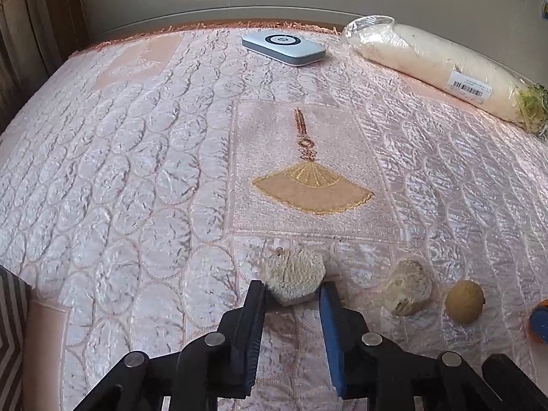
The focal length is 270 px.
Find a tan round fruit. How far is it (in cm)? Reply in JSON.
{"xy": [463, 304], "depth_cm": 11.7}
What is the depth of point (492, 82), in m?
0.22
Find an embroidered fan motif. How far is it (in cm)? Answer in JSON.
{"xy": [307, 186], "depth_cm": 16.8}
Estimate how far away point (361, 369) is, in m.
0.07
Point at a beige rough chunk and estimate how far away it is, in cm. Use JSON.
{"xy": [293, 275], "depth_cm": 11.7}
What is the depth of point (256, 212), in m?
0.15
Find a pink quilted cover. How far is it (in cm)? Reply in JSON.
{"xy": [117, 195], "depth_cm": 15.1}
